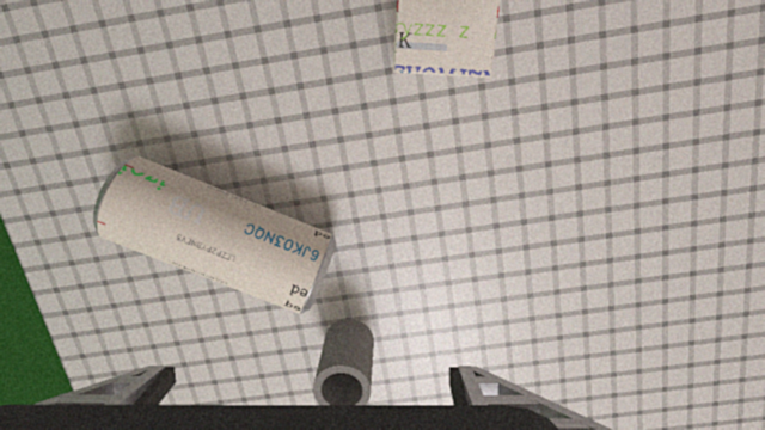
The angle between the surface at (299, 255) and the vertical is 50 degrees.
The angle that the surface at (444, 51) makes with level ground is 0 degrees.
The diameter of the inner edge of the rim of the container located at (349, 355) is 1 inch.
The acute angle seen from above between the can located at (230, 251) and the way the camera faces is 71 degrees.
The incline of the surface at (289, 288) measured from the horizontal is 5 degrees.
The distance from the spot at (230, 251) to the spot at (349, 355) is 4 inches.
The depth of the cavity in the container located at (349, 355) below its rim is 2 inches.
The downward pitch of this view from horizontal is 72 degrees.
